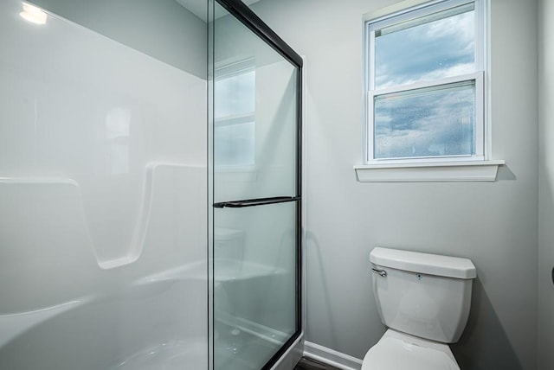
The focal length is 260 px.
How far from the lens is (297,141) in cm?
168

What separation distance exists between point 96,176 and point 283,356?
144 cm

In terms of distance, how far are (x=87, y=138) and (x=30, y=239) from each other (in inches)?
20.9

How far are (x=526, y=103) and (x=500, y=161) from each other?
28cm

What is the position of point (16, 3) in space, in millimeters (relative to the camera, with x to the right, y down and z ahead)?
(-1099, -770, 1098)

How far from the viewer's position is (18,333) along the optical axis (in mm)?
1076

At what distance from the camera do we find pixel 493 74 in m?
1.25

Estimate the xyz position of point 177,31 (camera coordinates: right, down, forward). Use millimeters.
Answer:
(-718, -1104, 1867)

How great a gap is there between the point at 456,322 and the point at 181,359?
1.57m

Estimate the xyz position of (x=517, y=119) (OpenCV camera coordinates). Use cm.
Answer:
(110, -30, 120)

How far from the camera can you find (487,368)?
1.25 m

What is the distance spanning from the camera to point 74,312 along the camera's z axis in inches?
50.1

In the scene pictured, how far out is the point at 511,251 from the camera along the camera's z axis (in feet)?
3.97

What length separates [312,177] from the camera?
1.70 meters

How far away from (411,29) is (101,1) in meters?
1.74

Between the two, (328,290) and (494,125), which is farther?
(328,290)

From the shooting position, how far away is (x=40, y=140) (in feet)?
3.84

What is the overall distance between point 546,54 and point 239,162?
4.46 ft

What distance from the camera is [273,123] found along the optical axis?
145cm

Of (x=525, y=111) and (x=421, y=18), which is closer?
(x=525, y=111)

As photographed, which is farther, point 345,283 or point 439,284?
point 345,283
